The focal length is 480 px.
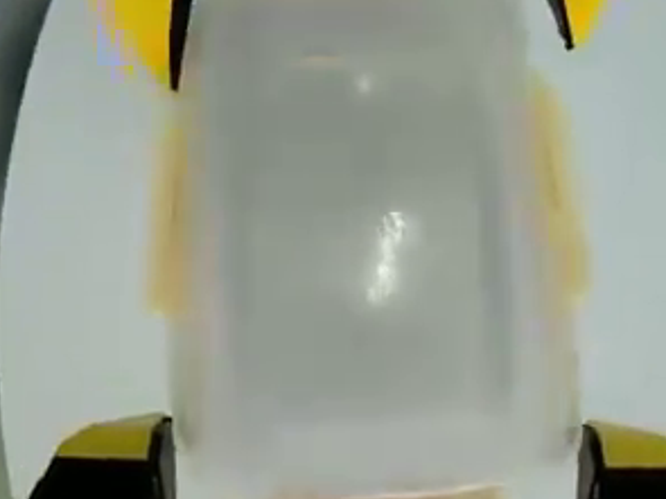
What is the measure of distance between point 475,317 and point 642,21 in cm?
19.5

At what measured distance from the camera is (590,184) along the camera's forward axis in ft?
0.630

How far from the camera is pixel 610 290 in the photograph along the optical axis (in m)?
0.183

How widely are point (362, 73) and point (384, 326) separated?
0.108 metres

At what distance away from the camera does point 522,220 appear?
0.187 meters

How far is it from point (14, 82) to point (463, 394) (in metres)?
0.315

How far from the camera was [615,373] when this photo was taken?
0.579 ft

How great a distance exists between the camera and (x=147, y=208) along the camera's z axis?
0.678 ft

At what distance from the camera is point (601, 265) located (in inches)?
7.29

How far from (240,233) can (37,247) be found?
0.113m

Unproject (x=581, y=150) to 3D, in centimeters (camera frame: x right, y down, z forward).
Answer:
(11.4, -4.5, 19.5)

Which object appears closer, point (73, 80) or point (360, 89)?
point (360, 89)

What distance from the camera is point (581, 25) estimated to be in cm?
11.4

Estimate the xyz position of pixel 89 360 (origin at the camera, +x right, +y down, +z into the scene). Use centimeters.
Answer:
(-11.3, 5.2, 19.7)

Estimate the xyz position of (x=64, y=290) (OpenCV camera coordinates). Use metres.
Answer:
(-0.129, 0.021, 0.204)

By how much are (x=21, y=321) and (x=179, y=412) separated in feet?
0.321

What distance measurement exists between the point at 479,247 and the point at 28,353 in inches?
8.59

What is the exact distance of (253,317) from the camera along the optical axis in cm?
18.9

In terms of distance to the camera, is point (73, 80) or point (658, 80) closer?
point (658, 80)

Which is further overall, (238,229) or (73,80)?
(73,80)

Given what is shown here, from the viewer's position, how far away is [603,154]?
194mm
